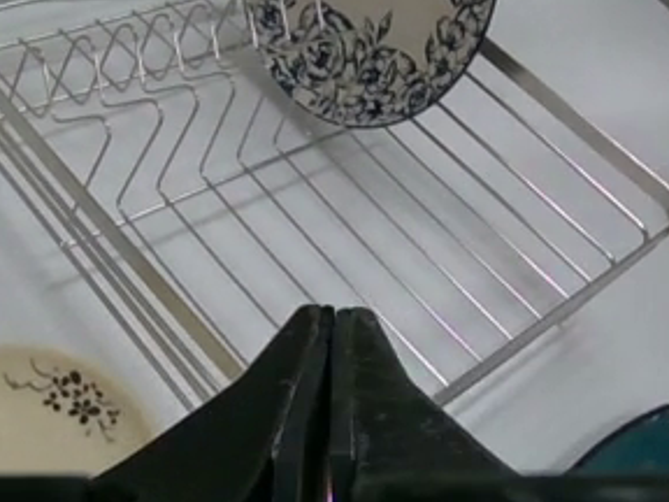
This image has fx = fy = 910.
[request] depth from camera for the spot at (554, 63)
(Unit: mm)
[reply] Roughly 810 mm
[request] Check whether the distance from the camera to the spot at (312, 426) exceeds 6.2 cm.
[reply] Yes
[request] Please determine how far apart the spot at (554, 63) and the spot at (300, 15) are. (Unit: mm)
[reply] Roughly 280 mm
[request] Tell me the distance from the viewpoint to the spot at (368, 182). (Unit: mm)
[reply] Roughly 639 mm
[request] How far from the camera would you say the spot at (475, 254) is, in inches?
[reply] Roughly 24.4 in
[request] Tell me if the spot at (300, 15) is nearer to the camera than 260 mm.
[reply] No
